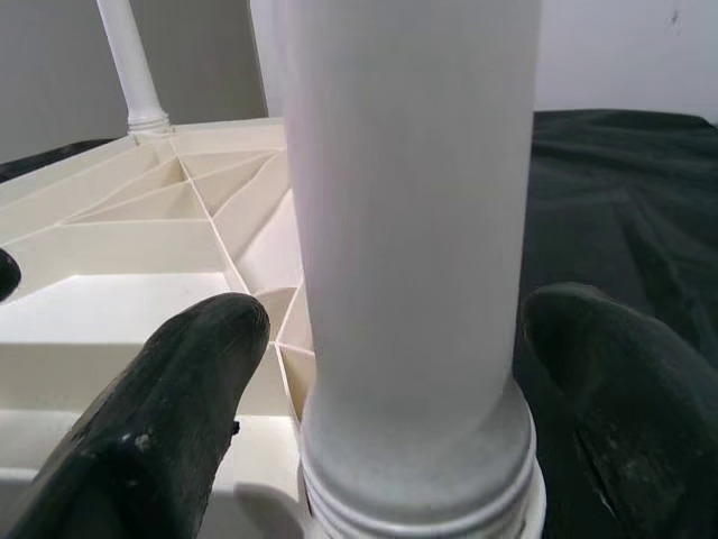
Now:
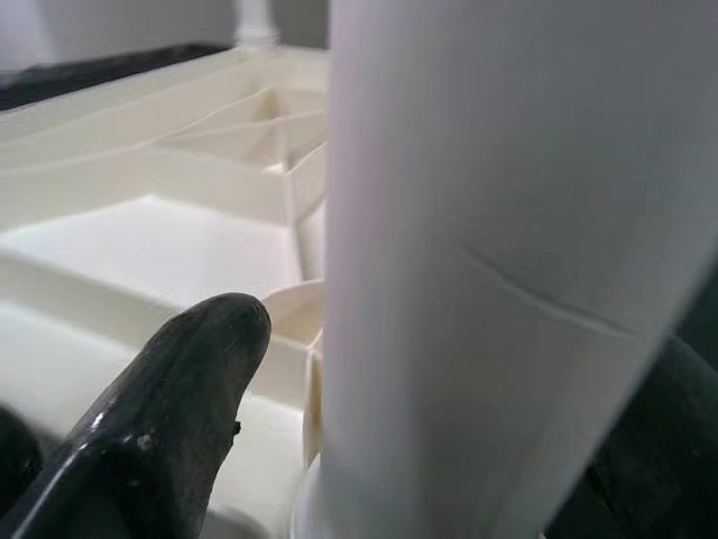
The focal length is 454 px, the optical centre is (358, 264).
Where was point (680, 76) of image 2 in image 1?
out of view
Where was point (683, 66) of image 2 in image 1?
out of view
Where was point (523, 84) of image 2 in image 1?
out of view
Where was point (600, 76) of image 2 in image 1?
out of view
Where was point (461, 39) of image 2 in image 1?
out of view
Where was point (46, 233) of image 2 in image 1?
out of view
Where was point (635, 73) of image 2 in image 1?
out of view
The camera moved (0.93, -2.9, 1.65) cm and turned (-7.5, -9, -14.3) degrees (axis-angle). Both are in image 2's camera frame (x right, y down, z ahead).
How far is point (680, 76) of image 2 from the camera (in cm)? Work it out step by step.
Same point in image 1: out of view, so can't triangulate
Depth by eye: about 4.2 cm
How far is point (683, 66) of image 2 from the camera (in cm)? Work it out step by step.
Same point in image 1: out of view, so can't triangulate
Depth by eye: about 4.2 cm
